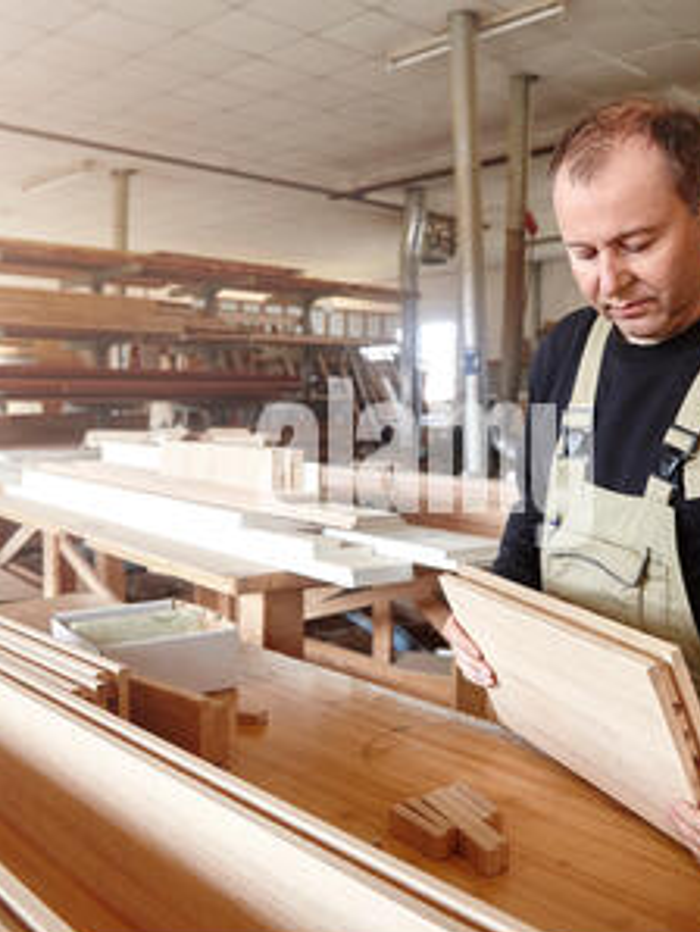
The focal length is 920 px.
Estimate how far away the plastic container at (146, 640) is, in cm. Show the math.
Edges: (53, 614), (241, 674)
Physical span ~ 35.7 cm
Span in the image = sqrt((241 - 53)**2 + (674 - 614)**2) = 197 px
Depth = focal length * physical span / span in the image = 920 * 35.7 / 197 = 166.7 cm
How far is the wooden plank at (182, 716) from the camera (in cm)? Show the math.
Edges: (127, 713), (236, 730)
Physical span ~ 16.3 cm
Span in the image = sqrt((236 - 127)**2 + (730 - 713)**2) = 110 px
Depth = focal length * physical span / span in the image = 920 * 16.3 / 110 = 136.3 cm
